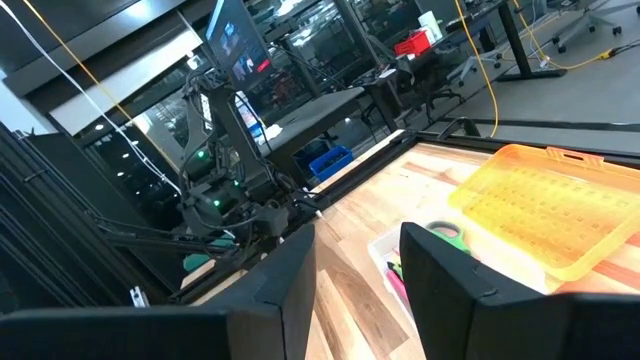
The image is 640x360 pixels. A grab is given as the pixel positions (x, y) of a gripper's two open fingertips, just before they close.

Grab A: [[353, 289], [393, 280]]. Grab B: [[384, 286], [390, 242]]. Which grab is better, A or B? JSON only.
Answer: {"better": "B", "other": "slips"}

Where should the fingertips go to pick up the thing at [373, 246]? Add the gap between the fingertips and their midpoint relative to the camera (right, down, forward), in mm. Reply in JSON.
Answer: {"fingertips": [[362, 261], [399, 252]], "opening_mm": 64, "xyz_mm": [81, 117, 491]}

